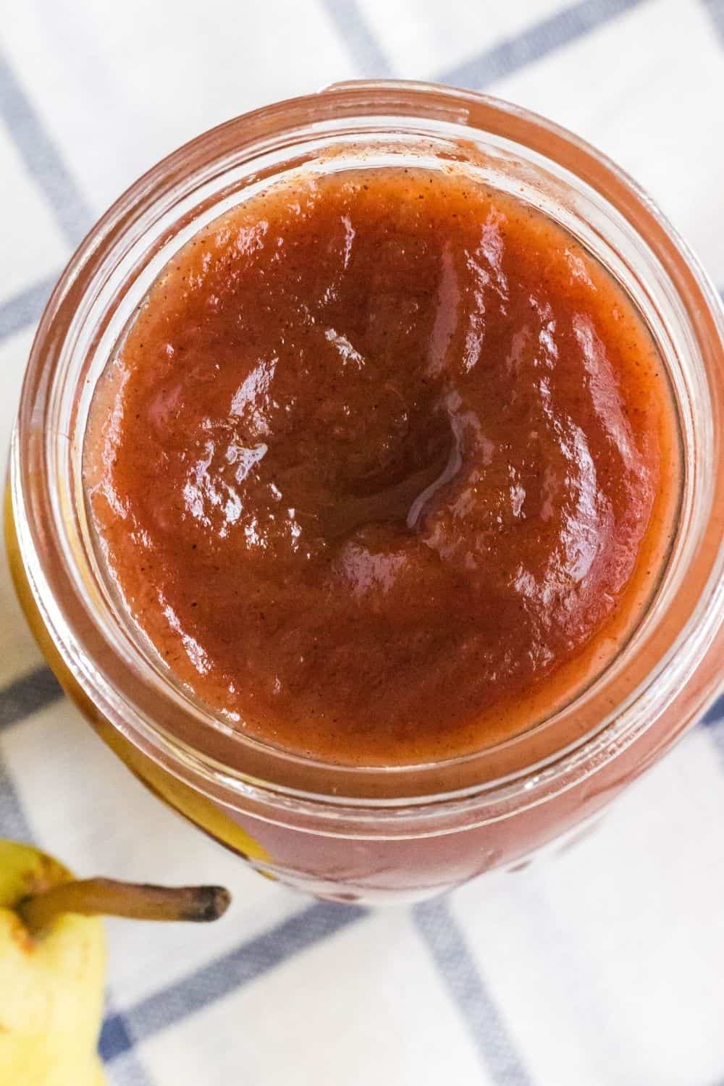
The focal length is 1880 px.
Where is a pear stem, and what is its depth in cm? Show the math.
Pixel: (124, 903)
Opposite edges: (19, 903), (230, 901)
Apparent size = √((230 − 19)² + (903 − 901)²) = 211 px
Physical size ≈ 3.0 cm
Distance = focal length × physical size / apparent size = 1880 × 3.0 / 211 = 26.7 cm
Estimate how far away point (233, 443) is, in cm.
23.8
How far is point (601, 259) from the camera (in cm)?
25.0
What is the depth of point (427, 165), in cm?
25.3
